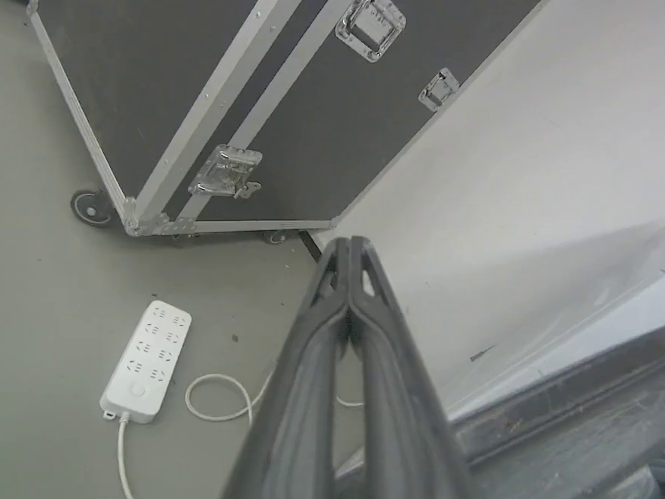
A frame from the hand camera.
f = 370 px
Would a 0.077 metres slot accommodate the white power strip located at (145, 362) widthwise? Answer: no
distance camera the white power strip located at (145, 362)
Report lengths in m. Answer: 0.702
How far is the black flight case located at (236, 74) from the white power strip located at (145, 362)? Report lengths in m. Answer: 0.570
